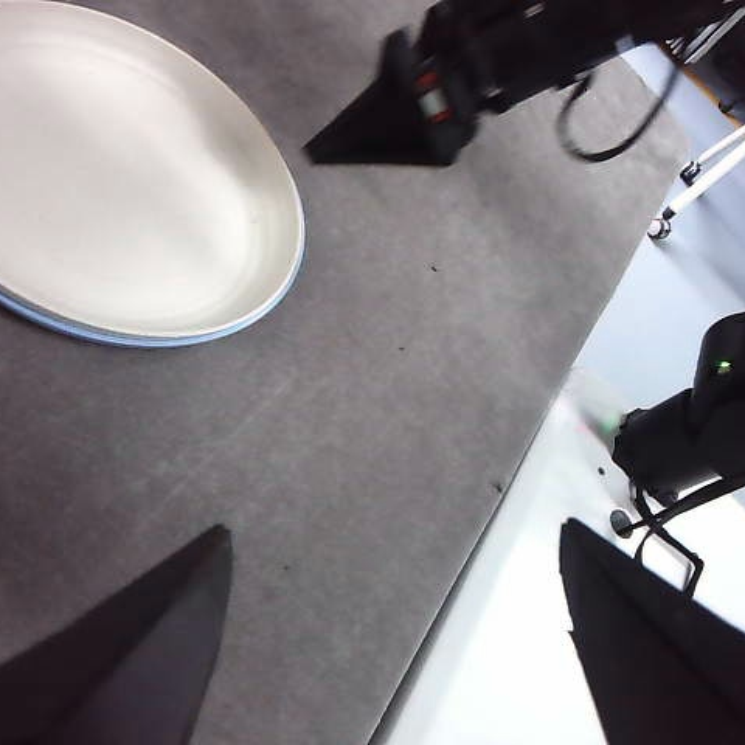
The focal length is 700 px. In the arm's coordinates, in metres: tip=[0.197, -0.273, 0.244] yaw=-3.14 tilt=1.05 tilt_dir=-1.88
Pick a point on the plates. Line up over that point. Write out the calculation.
Plates: at (93, 171)
Spot straight below the gripper: (147, 728)
Gap right in the picture ≈ -0.085 m
Gap up in the picture ≈ 0.257 m
Picture right, in the arm's axes = (cos(yaw), sin(yaw)) = (cos(-3.14), sin(-3.14)) = (-1.000, -0.002)
Picture up, in the arm's axes = (-sin(yaw), cos(yaw)) = (0.002, -1.000)
Move = gap right × picture right + gap up × picture up = -0.085 × (-1.000, -0.002) + 0.257 × (0.002, -1.000) = (0.086, -0.257) m
Goal = tip + move = (0.197, -0.273) + (0.086, -0.257) = (0.283, -0.530) m
Distance to move = √(0.086² + (-0.257)²) = 0.271 m
Lined up before the move (within 0.02 m)? 0.271 ≥ 0.02, so no
